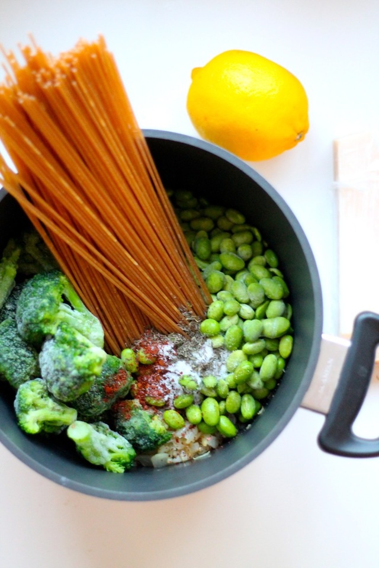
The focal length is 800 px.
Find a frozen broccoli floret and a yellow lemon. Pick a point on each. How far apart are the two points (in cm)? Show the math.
Frozen broccoli floret: pixel (54, 310), depth ~ 48.5 cm
Yellow lemon: pixel (247, 105), depth ~ 53.2 cm
Offset across the image ~ 18.0 cm
Depth offset = 53.2 - 48.5 = 4.7 cm
Distance = sqrt(offset across the image**2 + depth offset**2) = sqrt(18.0**2 + 4.7**2) = 18.6 cm
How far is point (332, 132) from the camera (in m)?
0.588
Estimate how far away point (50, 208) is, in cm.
48.1
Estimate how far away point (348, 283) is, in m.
0.569
